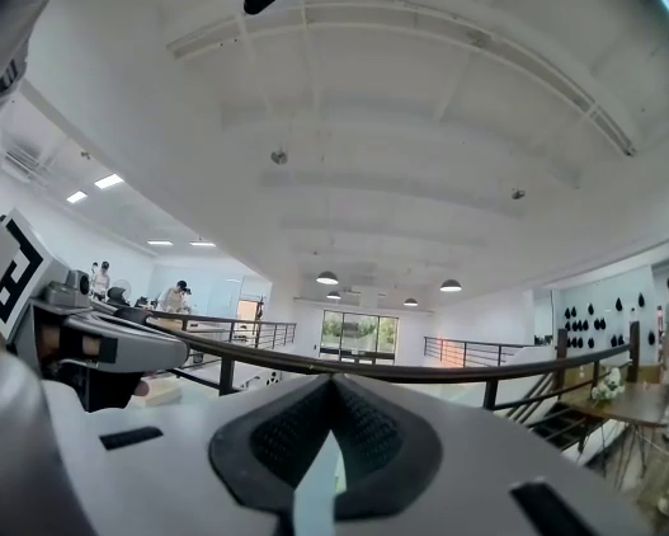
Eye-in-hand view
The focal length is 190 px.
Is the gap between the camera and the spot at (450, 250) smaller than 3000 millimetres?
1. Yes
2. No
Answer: 2. No
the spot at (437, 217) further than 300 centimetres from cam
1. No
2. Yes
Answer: 2. Yes
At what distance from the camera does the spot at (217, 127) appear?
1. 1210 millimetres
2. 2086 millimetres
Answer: 2. 2086 millimetres
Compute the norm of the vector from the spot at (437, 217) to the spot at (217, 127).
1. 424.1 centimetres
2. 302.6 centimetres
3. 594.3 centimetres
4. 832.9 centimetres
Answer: 1. 424.1 centimetres
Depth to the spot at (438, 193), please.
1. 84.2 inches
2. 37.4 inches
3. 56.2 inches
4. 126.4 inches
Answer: 4. 126.4 inches
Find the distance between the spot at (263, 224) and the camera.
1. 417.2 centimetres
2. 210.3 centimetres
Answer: 1. 417.2 centimetres
